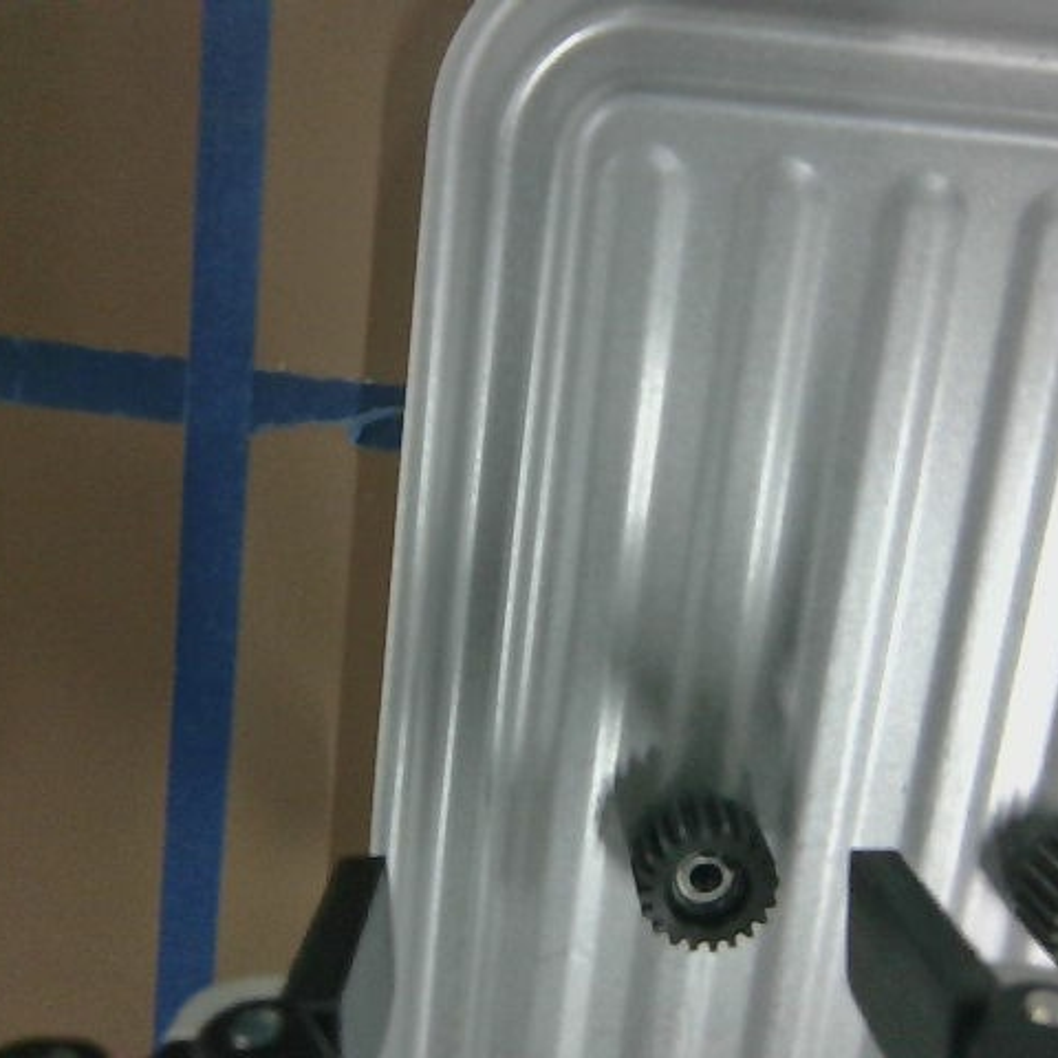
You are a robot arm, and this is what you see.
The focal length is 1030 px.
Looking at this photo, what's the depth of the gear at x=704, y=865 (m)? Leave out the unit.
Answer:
0.159
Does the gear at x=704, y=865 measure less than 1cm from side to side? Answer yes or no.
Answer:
no
